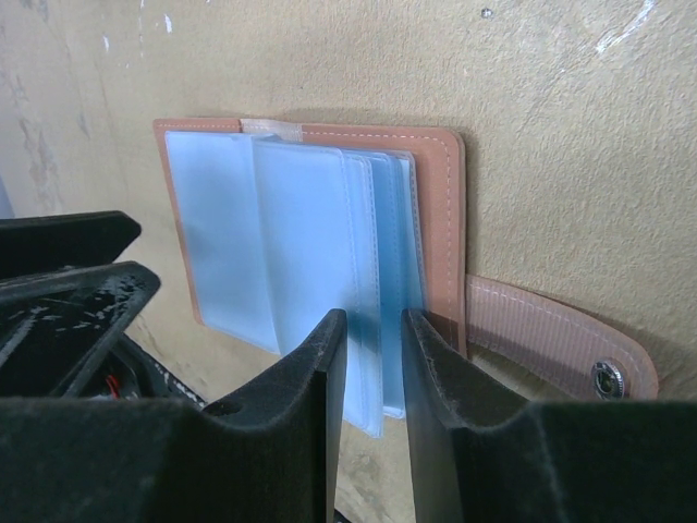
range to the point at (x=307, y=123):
6.2 inches.
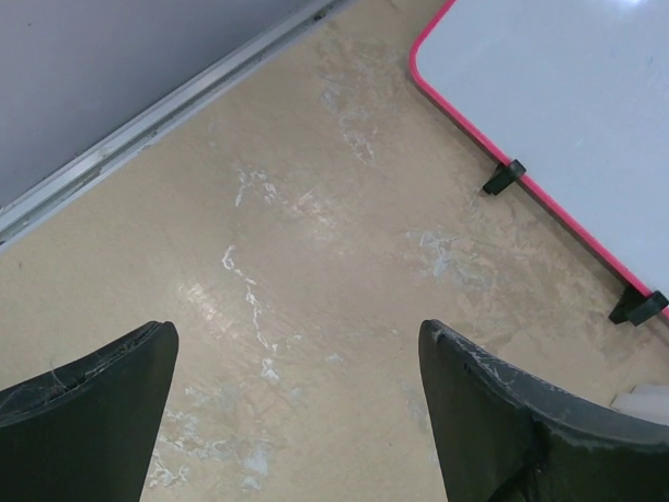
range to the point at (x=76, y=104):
13.6 inches.
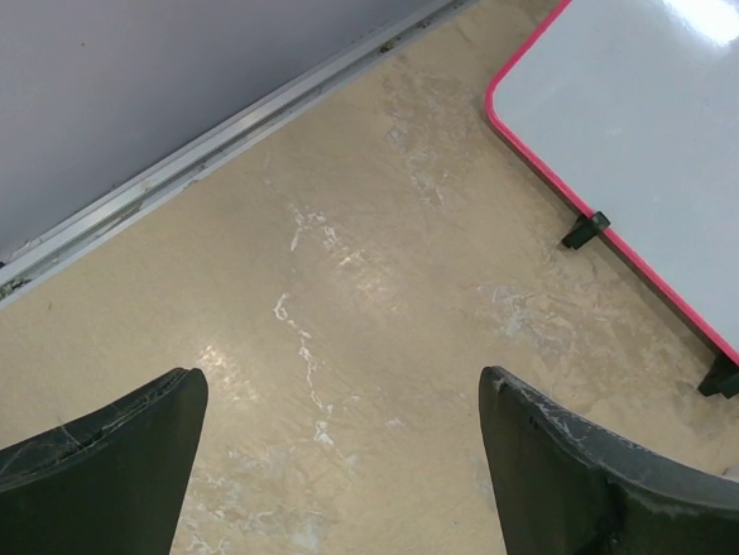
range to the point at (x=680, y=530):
2.1 inches.
